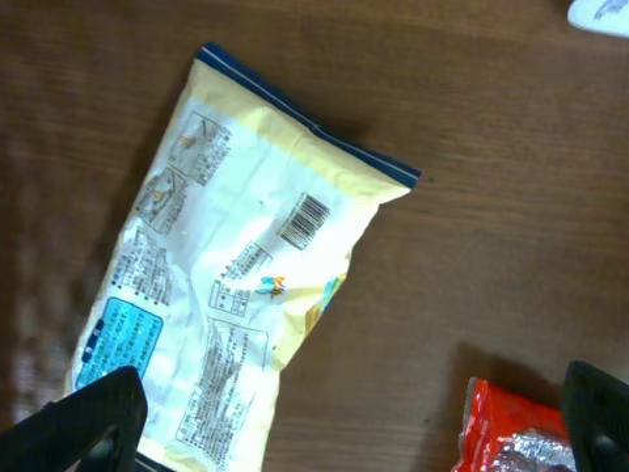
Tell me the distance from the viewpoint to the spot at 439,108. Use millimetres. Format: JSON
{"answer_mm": 230}
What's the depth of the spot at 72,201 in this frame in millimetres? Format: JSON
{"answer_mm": 271}
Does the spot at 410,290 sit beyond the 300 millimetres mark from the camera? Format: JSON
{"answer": false}
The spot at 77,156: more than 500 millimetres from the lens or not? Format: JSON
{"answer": false}
